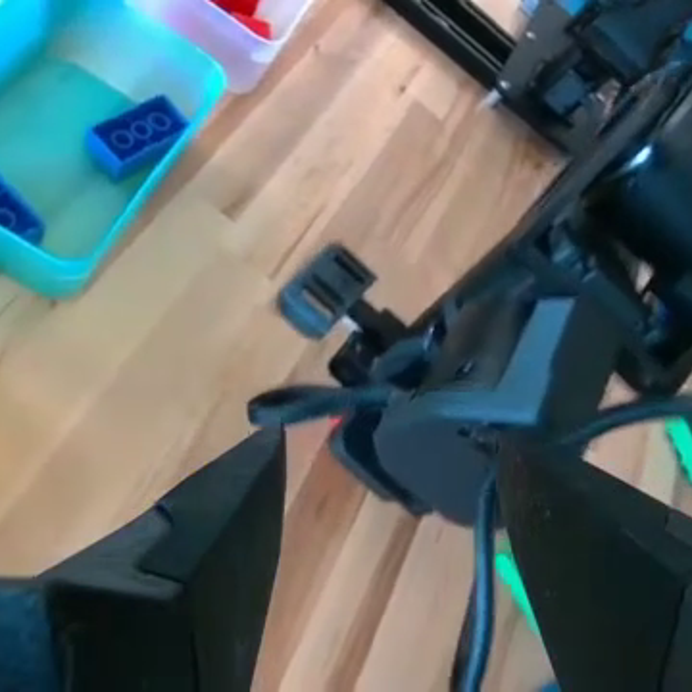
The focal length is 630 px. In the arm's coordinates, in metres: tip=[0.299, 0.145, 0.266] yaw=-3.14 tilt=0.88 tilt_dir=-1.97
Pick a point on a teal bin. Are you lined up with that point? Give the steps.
Teal bin: pixel (58, 60)
Where the gripper would land if lowered vertically: (149, 583)
Offset right in the picture: about -0.109 m
Offset up in the picture: about 0.335 m
Picture right, in the arm's axes = (cos(yaw), sin(yaw)) = (cos(-3.14), sin(-3.14)) = (-1.000, -0.002)
Picture up, in the arm's axes = (-sin(yaw), cos(yaw)) = (0.002, -1.000)
Move = offset right * picture right + offset up * picture up = -0.109 * (-1.000, -0.002) + 0.335 * (0.002, -1.000) = (0.110, -0.335) m
Target = tip + move = (0.299, 0.145) + (0.110, -0.335) = (0.409, -0.190) m
Distance to move = sqrt(0.110^2 + (-0.335)^2) = 0.353 m
Lined up (within 0.02 m)? 0.353 >= 0.02, so no
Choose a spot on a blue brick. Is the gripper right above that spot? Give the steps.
Blue brick: pixel (131, 141)
Where the gripper would land if lowered vertically: (149, 583)
Offset right in the picture: about -0.053 m
Offset up in the picture: about 0.267 m
Picture right, in the arm's axes = (cos(yaw), sin(yaw)) = (cos(-3.14), sin(-3.14)) = (-1.000, -0.002)
Picture up, in the arm's axes = (-sin(yaw), cos(yaw)) = (0.002, -1.000)
Move = offset right * picture right + offset up * picture up = -0.053 * (-1.000, -0.002) + 0.267 * (0.002, -1.000) = (0.054, -0.267) m
Target = tip + move = (0.299, 0.145) + (0.054, -0.267) = (0.353, -0.122) m
Distance to move = sqrt(0.054^2 + (-0.267)^2) = 0.272 m
Lined up (within 0.02 m)? 0.272 >= 0.02, so no
